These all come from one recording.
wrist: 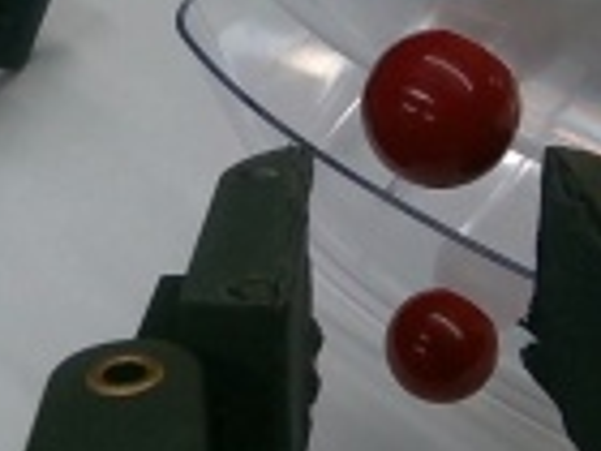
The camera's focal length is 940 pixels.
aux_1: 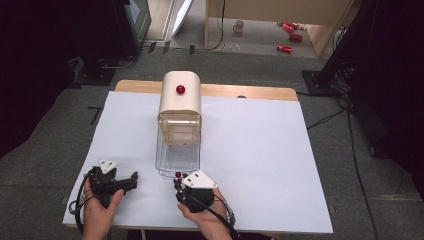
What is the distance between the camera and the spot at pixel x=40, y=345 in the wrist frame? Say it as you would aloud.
Nineteen centimetres
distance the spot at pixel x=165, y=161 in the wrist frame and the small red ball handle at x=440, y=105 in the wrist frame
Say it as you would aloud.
Thirteen centimetres
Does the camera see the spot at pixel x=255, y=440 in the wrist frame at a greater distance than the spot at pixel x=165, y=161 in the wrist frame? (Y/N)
N
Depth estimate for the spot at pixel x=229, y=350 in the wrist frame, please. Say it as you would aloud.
Seven centimetres
